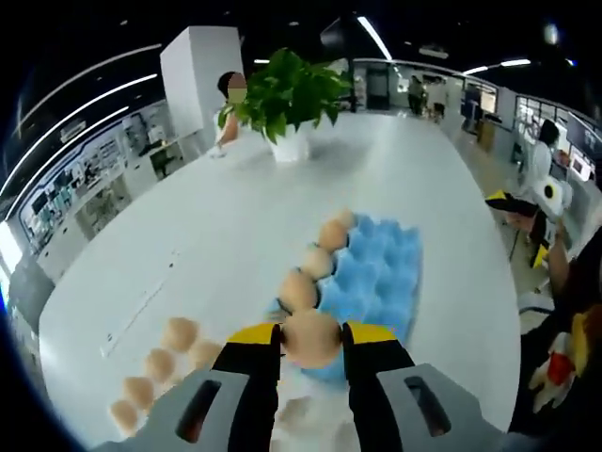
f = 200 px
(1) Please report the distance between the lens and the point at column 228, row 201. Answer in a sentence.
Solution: The point at column 228, row 201 sits 46.4 centimetres from the camera.
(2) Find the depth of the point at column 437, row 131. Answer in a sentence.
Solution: The camera is separated from the point at column 437, row 131 by 95.4 centimetres.
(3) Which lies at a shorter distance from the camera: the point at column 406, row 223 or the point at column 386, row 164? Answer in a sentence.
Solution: In the comparison between the point at column 406, row 223 and the point at column 386, row 164, the closer to the camera is the point at column 406, row 223.
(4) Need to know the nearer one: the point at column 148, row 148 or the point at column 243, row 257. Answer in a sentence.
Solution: Between the point at column 148, row 148 and the point at column 243, row 257, the lens is nearest to the point at column 243, row 257.
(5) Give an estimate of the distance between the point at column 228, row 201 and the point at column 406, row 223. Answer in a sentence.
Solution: distance from the point at column 228, row 201 to the point at column 406, row 223 is roughly 40.5 centimetres
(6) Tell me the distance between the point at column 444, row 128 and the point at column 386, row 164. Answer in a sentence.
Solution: As the crow flies, the point at column 444, row 128 to the point at column 386, row 164 is 91.9 centimetres.
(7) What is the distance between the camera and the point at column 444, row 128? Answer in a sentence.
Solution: Looking through the camera, the point at column 444, row 128 is about 96.0 centimetres away.
